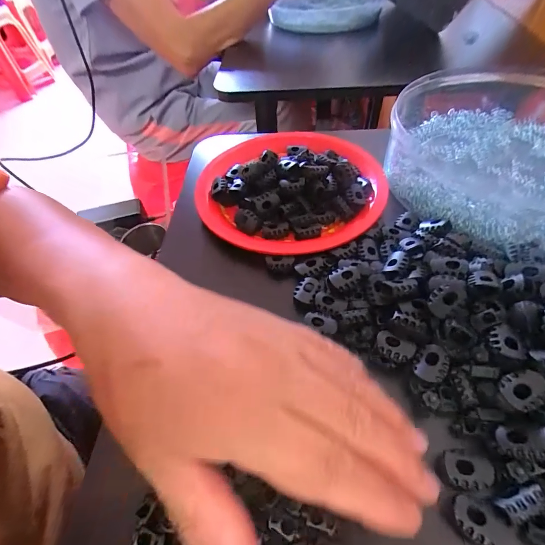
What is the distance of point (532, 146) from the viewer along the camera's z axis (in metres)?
0.303

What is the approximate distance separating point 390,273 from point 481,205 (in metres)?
0.105

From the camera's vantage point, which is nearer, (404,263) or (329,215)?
(404,263)

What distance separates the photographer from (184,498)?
0.113 meters

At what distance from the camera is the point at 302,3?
0.551 metres

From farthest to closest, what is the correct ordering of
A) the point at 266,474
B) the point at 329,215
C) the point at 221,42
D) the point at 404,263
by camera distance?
the point at 221,42 → the point at 329,215 → the point at 404,263 → the point at 266,474

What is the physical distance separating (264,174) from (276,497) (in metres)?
0.225

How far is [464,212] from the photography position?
24.7 centimetres

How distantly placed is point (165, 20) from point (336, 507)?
638 millimetres

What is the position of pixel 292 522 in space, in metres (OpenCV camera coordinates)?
(0.009, 0.114, 0.149)

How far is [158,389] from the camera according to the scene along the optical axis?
118 millimetres

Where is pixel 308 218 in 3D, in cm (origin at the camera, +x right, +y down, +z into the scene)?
(3.0, -4.4, 26.8)

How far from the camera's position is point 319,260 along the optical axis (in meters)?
0.237

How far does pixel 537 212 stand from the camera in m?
0.250

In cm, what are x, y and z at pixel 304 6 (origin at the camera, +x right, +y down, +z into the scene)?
(5.4, -45.8, 56.0)

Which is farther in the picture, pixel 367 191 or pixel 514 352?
pixel 367 191

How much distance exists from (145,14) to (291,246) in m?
0.504

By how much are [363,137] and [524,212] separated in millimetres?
182

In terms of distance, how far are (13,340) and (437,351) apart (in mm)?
594

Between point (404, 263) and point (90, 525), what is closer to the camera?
point (404, 263)

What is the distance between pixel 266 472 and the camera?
11.5 centimetres

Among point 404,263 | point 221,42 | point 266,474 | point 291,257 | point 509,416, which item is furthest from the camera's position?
point 221,42

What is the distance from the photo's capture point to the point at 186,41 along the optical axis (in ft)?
1.742
